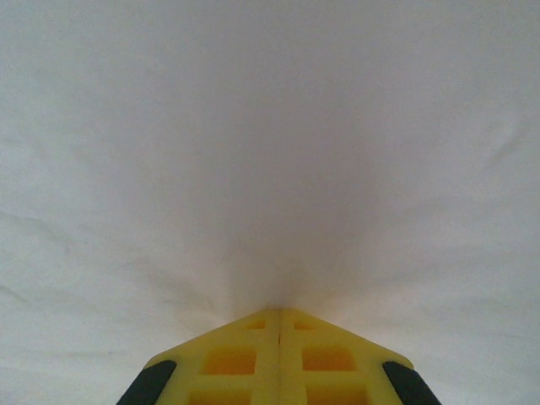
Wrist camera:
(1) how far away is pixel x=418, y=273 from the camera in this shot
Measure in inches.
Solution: Approximately 3 in.
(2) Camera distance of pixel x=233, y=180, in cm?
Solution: Approximately 7 cm.
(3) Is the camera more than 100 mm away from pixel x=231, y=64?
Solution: No.
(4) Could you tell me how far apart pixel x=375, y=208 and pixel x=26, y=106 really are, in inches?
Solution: Approximately 3 in.
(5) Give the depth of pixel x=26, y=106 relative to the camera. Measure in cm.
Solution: Approximately 6 cm.
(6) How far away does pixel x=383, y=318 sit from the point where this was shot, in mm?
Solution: Approximately 83 mm.
